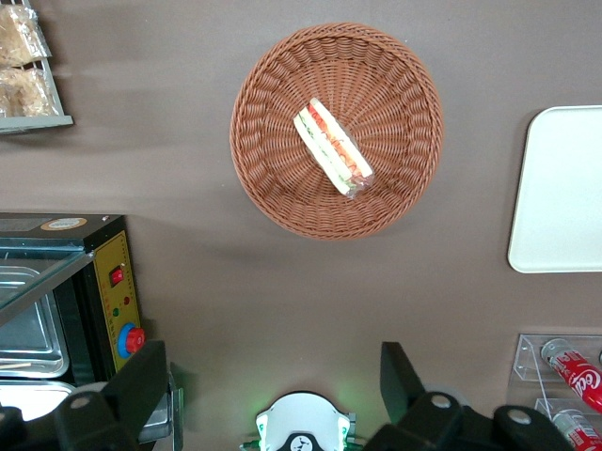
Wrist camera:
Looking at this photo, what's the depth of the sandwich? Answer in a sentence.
The depth is 46.7 cm.
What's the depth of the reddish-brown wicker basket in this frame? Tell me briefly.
Roughly 53.2 cm from the viewpoint.
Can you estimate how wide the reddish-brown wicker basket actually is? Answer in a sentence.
I'd say 29.1 cm.
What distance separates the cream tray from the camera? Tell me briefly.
56.9 cm from the camera.
